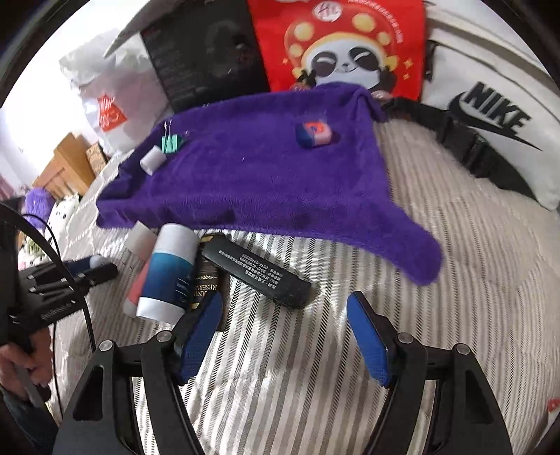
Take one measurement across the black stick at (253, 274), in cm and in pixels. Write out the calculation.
Physical size ≈ 2.1 cm
Endpoints: (247, 285), (263, 258)
Apparent size = sqrt((263 - 247)^2 + (285 - 258)^2) = 31 px
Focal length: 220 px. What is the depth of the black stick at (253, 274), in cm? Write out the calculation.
Distance from the camera = focal length * physical size / apparent size = 220 * 2.1 / 31 = 14.9 cm
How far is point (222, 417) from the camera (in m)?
0.10
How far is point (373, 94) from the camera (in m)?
0.24
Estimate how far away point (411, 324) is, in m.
0.11
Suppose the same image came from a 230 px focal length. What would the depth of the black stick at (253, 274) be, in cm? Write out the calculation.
Distance from the camera = focal length * physical size / apparent size = 230 * 2.1 / 31 = 15.6 cm
